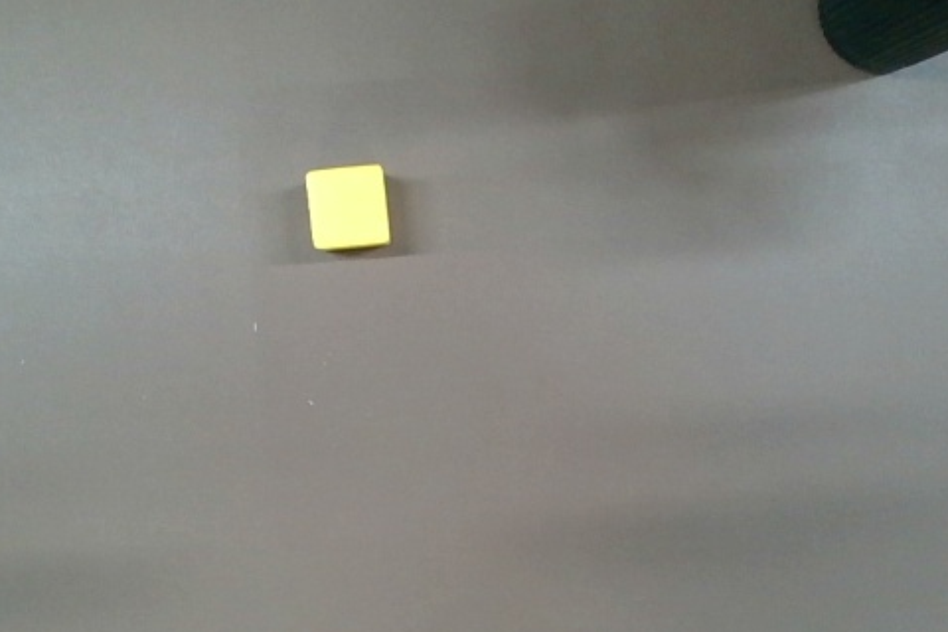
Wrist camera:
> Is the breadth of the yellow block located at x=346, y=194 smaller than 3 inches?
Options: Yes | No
Yes
